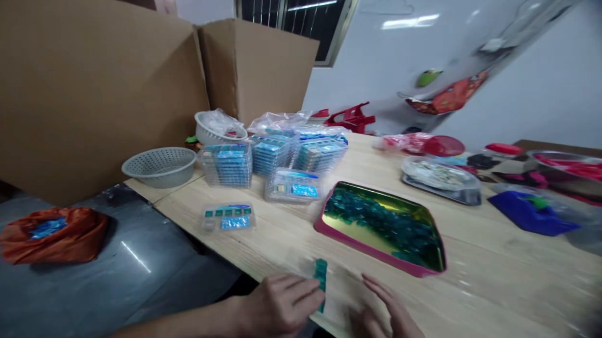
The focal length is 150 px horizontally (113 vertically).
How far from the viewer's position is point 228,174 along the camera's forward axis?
1.449 ft

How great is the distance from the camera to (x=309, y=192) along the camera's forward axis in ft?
1.549

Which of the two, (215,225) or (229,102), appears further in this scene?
(229,102)

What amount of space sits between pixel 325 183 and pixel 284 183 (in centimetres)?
26.1

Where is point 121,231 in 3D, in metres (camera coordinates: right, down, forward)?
(-1.286, 0.632, 0.752)

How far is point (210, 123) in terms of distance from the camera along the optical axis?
468mm

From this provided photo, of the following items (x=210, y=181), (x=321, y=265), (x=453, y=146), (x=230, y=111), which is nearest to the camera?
(x=321, y=265)

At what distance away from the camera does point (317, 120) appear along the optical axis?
3.676ft

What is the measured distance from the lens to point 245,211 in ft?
1.382

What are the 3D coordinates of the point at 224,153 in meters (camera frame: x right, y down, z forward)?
(-0.219, -0.059, 0.398)

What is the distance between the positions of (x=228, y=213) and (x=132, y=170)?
15.83 inches

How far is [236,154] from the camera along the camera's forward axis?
40.1cm

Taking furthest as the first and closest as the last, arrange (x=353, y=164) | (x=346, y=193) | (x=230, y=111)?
(x=353, y=164) → (x=230, y=111) → (x=346, y=193)

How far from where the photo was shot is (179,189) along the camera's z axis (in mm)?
436

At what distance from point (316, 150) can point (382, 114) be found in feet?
6.639

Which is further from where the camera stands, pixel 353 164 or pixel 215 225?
pixel 353 164

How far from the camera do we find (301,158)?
576 millimetres

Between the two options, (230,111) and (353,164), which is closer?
(230,111)

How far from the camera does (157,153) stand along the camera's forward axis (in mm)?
452

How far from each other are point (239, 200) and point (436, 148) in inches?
41.73

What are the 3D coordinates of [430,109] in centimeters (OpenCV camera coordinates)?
(104.5, -68.2, 174.9)

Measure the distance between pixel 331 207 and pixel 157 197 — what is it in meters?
0.574

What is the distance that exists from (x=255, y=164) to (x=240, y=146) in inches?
5.19
